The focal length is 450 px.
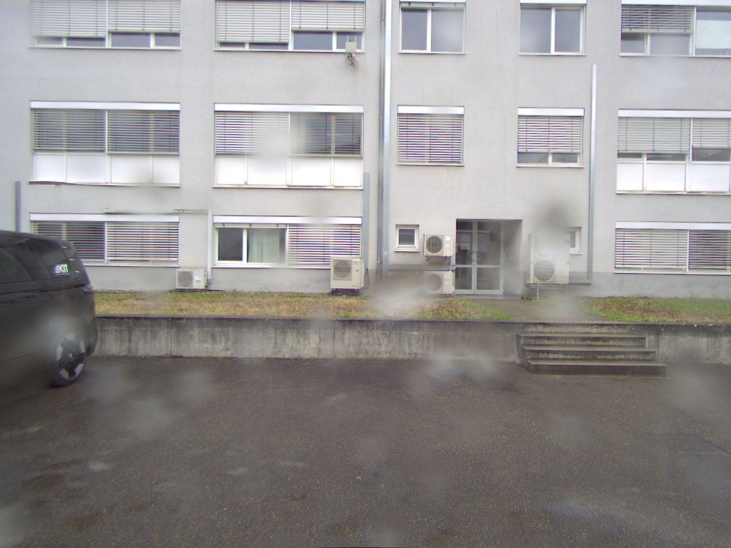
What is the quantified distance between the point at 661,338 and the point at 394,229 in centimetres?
725

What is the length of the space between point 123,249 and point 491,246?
11792 mm

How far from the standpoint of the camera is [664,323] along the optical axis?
751 centimetres

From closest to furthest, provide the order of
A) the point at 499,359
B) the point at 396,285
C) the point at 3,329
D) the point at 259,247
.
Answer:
the point at 3,329
the point at 499,359
the point at 396,285
the point at 259,247

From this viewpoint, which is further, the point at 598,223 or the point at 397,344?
the point at 598,223

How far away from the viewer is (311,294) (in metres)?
11.6

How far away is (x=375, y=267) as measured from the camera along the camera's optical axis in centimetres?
1276

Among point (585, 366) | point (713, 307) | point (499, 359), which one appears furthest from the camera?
point (713, 307)

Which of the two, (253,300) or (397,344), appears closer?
(397,344)

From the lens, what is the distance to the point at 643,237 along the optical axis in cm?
1303

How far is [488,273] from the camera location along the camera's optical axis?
16034 millimetres

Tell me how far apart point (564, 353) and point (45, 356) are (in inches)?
280

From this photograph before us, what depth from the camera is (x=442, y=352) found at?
7493mm

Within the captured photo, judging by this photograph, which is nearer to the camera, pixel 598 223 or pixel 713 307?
pixel 713 307

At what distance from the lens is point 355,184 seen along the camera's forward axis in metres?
13.0

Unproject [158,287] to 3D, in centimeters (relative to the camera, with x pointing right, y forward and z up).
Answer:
(-564, 1225, -37)

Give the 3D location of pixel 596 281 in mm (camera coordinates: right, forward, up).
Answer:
(6660, 12968, -216)

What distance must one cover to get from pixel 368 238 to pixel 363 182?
5.02 feet

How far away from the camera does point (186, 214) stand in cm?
1285

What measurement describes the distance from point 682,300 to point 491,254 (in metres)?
6.25

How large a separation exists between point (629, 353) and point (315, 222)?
28.1 ft

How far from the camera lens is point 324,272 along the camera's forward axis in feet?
42.4

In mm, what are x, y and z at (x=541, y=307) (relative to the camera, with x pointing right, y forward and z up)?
(3607, 9211, -662)
